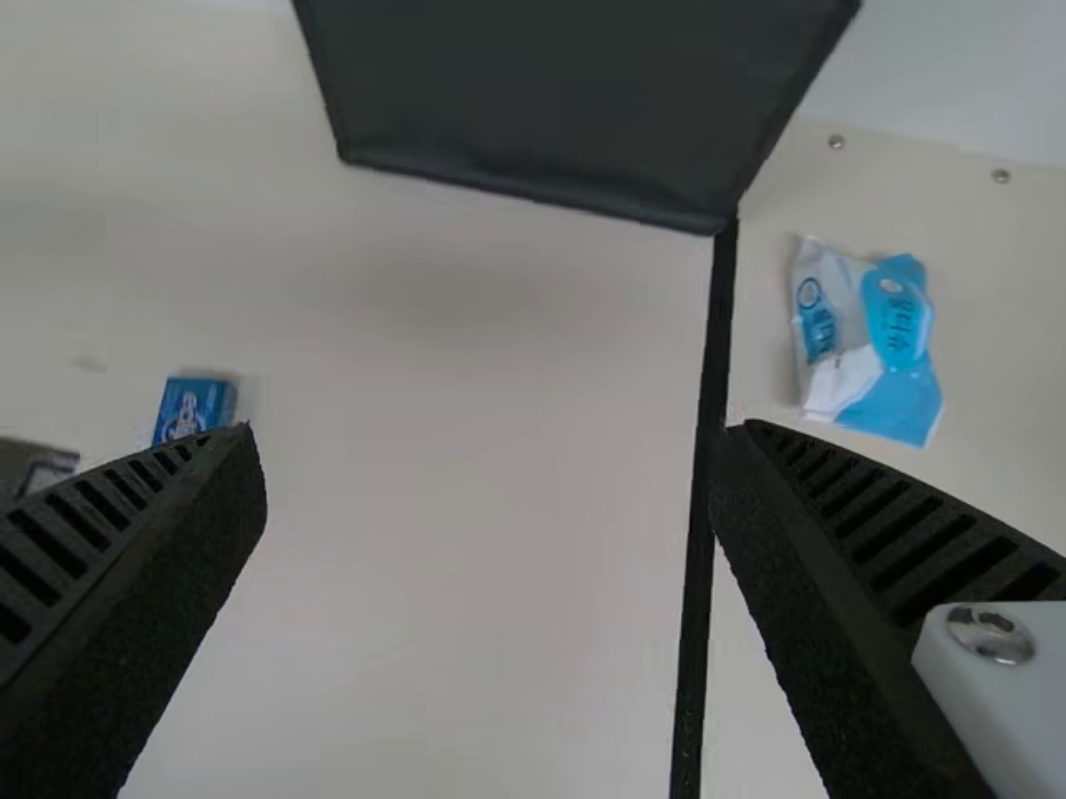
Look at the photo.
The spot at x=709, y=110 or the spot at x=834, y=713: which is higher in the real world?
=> spot at x=834, y=713
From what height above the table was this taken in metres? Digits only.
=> 0.414
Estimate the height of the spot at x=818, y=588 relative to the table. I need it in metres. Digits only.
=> 0.339
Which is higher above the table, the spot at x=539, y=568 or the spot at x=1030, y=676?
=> spot at x=1030, y=676
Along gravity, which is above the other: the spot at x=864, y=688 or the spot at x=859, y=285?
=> spot at x=864, y=688
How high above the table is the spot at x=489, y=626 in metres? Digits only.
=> 0.000
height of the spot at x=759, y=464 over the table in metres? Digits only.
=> 0.320
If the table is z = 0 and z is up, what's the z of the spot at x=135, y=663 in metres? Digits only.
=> 0.330
